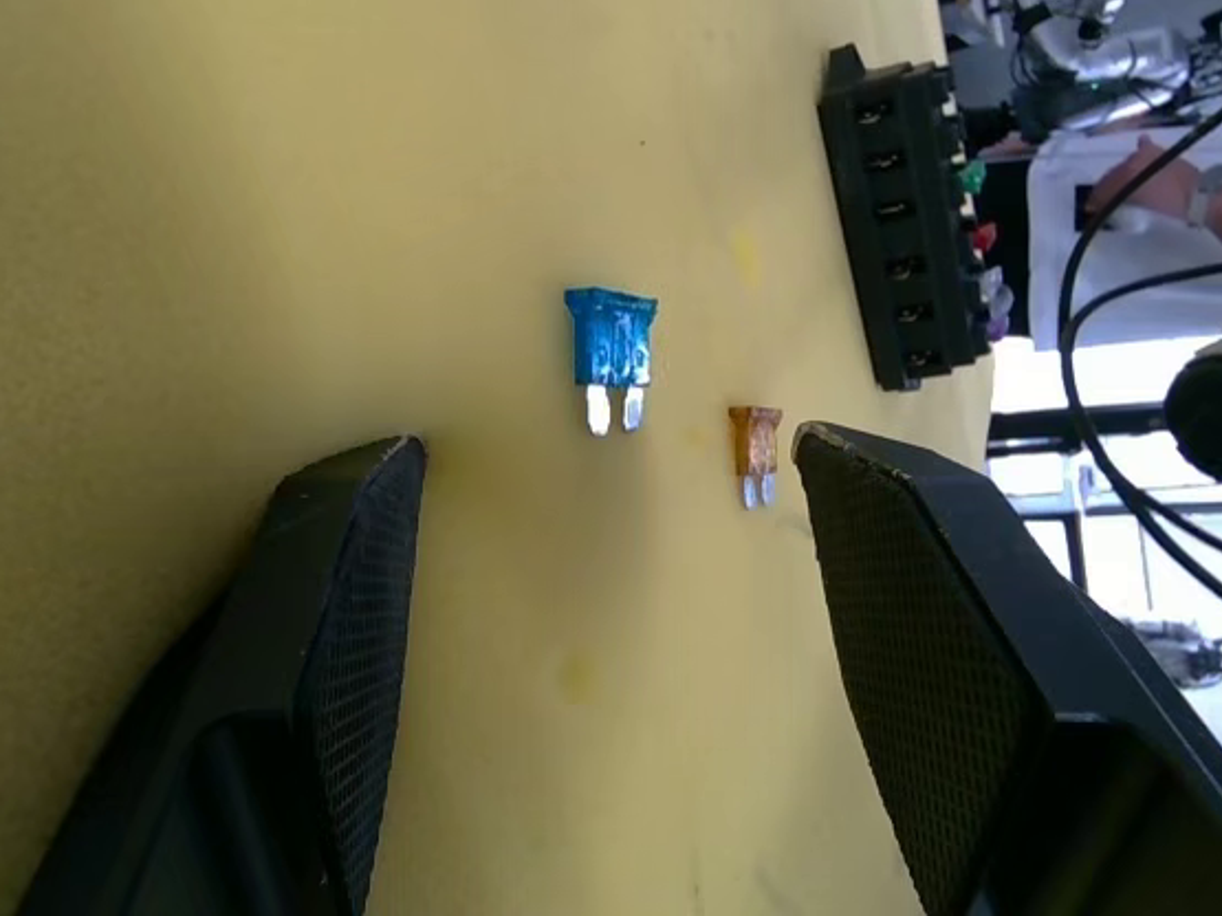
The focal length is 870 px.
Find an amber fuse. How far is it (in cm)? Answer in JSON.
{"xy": [754, 450], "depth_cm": 15.7}
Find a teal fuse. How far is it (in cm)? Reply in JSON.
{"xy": [611, 351], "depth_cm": 12.1}
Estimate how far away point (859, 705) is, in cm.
8.2
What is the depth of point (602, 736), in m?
0.109
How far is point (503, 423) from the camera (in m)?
0.105
